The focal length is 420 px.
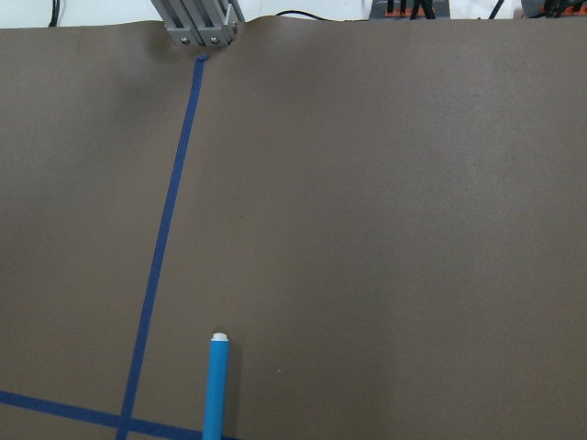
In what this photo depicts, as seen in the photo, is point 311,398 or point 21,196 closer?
point 311,398

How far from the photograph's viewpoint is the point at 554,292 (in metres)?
0.324

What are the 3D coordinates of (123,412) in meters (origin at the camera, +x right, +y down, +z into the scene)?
(-0.144, 0.164, 0.358)

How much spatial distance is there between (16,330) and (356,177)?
34.9cm

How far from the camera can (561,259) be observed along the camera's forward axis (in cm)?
32.9

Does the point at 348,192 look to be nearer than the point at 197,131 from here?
Yes

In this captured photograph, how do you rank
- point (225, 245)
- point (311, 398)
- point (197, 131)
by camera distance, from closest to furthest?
point (311, 398)
point (225, 245)
point (197, 131)

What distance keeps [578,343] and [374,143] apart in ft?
0.734

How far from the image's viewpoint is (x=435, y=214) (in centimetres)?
35.8

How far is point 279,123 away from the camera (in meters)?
0.410

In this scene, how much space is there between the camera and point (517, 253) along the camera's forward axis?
33.7 cm

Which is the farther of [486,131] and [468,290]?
[486,131]

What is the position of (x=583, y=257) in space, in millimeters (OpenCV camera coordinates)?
(225, 30, 327)

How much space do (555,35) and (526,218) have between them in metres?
0.178

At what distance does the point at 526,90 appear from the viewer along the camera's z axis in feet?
1.225

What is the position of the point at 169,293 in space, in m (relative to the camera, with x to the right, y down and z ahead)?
(-0.112, 0.068, 0.381)

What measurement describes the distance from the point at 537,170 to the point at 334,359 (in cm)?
23.0

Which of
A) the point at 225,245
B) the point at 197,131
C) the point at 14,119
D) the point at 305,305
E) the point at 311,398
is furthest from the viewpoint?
the point at 14,119

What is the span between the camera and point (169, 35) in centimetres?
46.2

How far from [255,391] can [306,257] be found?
0.118 meters

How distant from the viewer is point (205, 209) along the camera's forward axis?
1.306ft

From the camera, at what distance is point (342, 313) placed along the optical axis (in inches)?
13.72

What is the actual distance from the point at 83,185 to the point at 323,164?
0.807 ft
